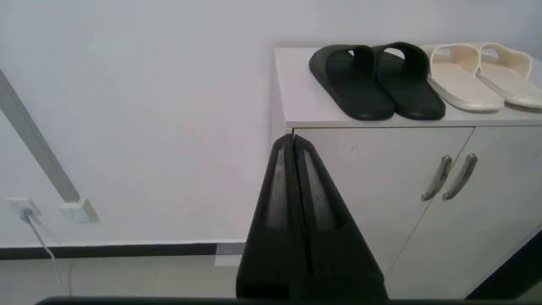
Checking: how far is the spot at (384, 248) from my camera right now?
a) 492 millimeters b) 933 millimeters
a) 492 millimeters

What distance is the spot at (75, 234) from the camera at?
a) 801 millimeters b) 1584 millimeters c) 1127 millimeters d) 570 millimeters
a) 801 millimeters

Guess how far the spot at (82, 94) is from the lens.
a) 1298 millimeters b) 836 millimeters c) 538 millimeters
c) 538 millimeters

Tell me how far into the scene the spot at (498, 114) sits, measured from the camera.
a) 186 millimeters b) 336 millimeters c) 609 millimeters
b) 336 millimeters

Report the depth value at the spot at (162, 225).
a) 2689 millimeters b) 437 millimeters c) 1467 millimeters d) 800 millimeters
d) 800 millimeters

